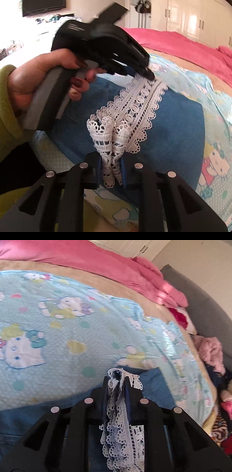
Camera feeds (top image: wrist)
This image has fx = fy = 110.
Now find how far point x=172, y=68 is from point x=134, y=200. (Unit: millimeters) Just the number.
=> 451
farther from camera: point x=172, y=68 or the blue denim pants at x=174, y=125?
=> point x=172, y=68
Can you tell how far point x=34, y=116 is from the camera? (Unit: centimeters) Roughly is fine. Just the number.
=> 10
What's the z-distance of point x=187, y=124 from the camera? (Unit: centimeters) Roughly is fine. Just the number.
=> 17
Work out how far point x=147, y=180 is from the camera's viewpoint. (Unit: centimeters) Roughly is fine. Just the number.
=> 6
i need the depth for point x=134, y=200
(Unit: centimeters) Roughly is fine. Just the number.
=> 10
